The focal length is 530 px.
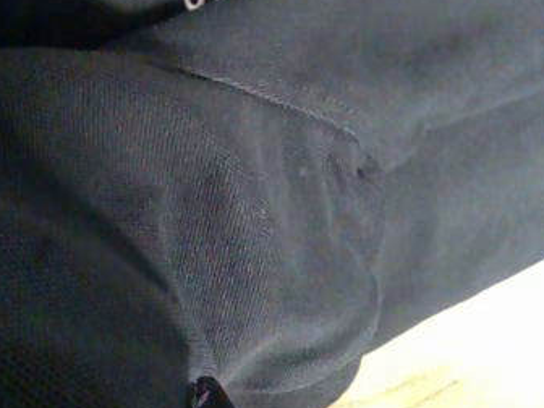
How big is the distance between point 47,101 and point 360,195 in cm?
10.6

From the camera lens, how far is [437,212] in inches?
8.75

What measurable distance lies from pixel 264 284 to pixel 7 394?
2.77 inches

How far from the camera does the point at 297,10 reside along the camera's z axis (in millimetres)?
150

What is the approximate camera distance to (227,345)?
0.400ft

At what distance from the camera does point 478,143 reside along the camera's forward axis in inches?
9.31

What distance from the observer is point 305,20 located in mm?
152

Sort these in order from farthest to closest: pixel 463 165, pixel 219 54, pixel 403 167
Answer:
pixel 463 165, pixel 403 167, pixel 219 54

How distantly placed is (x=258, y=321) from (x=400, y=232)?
0.097 m

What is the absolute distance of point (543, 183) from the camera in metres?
0.273

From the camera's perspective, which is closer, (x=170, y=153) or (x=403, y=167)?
(x=170, y=153)

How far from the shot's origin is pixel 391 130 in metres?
0.179

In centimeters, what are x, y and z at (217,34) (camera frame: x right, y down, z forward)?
(-1.4, -4.2, 13.1)

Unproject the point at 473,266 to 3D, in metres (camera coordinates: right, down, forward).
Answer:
(0.084, 0.027, 0.240)

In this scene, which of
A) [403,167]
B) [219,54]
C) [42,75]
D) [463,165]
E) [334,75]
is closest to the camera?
[42,75]

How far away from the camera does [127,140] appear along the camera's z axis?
108 millimetres

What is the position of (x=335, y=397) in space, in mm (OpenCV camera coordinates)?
(21, 67, 186)

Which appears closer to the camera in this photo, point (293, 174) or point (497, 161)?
point (293, 174)

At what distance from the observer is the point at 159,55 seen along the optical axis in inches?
4.80

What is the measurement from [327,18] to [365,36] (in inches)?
0.66

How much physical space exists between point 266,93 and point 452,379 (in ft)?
0.610

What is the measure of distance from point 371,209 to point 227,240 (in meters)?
0.072

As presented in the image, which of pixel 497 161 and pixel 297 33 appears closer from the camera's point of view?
pixel 297 33
